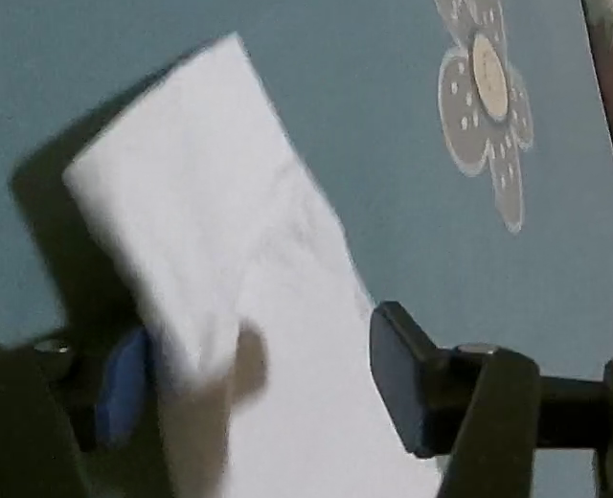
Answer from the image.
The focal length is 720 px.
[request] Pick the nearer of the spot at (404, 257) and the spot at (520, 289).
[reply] spot at (404, 257)
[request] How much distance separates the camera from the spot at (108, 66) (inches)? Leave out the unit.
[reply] 5.8
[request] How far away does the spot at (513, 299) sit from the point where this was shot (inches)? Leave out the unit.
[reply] 13.8
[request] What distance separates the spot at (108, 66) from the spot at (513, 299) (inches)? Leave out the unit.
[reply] 10.2
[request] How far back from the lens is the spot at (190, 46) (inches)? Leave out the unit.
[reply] 6.7
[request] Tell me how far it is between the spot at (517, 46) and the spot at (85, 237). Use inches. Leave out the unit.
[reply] 14.9
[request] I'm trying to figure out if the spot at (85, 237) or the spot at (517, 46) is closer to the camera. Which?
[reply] spot at (85, 237)
